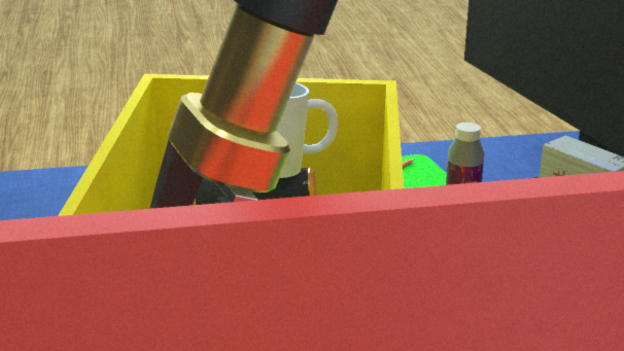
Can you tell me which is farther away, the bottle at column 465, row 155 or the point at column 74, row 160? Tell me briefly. The point at column 74, row 160 is deeper.
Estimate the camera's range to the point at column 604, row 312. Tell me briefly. Close to 19.5in.
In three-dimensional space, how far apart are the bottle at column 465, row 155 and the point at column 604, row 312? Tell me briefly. My estimate is 27.8in.
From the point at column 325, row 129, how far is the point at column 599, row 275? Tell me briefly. ~28.2in
